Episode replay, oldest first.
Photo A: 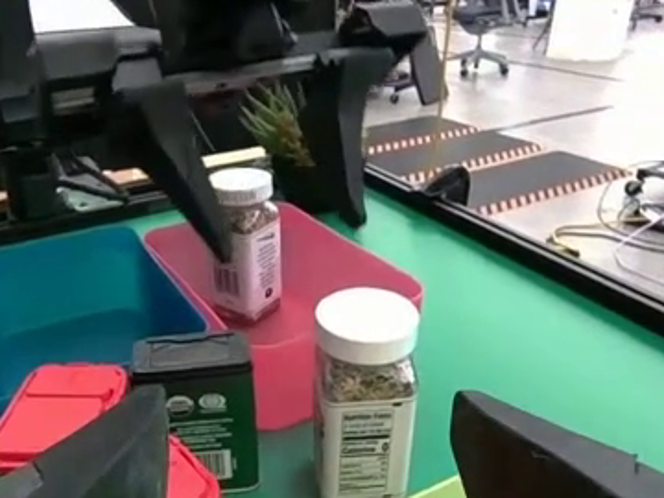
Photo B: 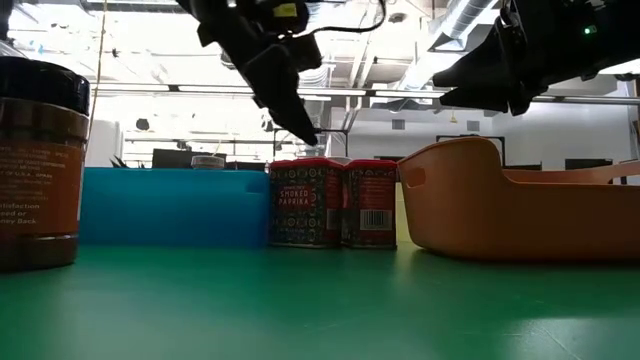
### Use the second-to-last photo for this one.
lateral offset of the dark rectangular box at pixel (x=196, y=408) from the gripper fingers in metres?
left 0.041m

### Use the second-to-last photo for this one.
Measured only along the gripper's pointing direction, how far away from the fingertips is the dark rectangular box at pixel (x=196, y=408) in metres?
0.155m

